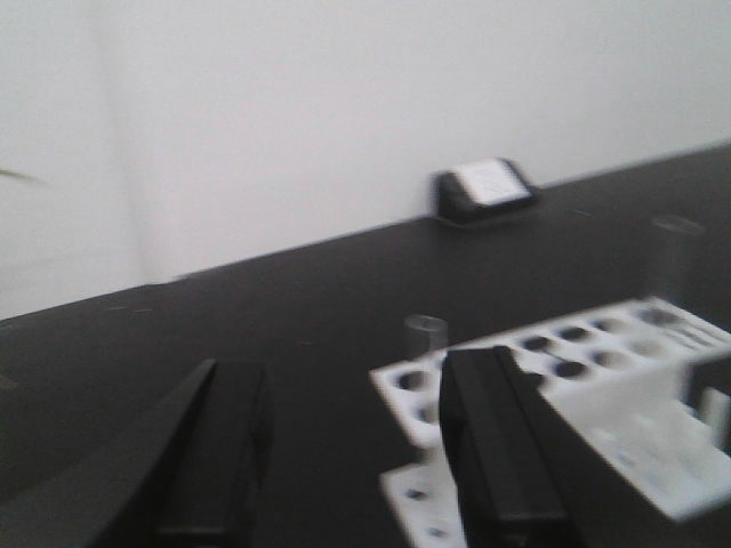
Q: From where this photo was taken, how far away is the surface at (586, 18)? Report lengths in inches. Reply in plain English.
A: Maybe 37.2 in.
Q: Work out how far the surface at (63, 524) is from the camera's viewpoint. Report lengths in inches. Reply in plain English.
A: Maybe 2.5 in.
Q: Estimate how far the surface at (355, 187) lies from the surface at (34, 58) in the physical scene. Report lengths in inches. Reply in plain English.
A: The distance is about 17.6 in.
